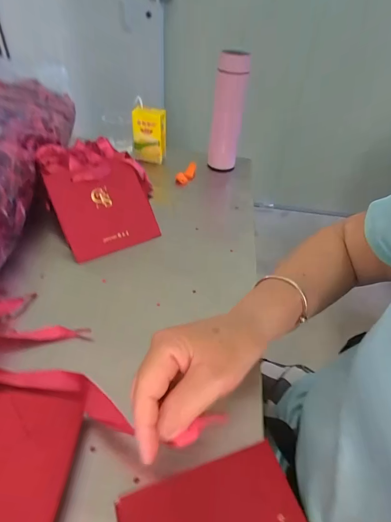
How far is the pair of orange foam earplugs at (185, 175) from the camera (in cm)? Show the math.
Endpoints: (175, 182), (196, 165)
Actual span ≈ 5.9 cm
Span in pixels = √((196 − 175)² + (182 − 165)²) = 27 px
Focal length ≈ 300 px
Distance from the camera = focal length × actual span ÷ span in pixels = 300 × 5.9 ÷ 27 = 65.6 cm
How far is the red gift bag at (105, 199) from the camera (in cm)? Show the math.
Endpoints: (78, 140), (115, 252)
Actual span ≈ 20.1 cm
Span in pixels = √((115 − 78)² + (252 − 140)²) = 118 px
Distance from the camera = focal length × actual span ÷ span in pixels = 300 × 20.1 ÷ 118 = 51.1 cm
